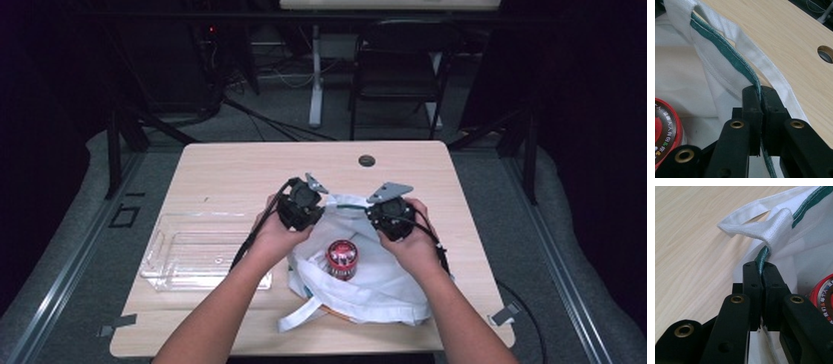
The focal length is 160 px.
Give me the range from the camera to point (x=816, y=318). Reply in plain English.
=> It's about 0.061 meters away.
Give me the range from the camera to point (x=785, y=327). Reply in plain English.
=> It's about 0.075 meters away.
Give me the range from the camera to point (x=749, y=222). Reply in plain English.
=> It's about 0.274 meters away.
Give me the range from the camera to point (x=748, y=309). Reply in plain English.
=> It's about 0.069 meters away.
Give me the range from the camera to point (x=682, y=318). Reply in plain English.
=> It's about 0.232 meters away.
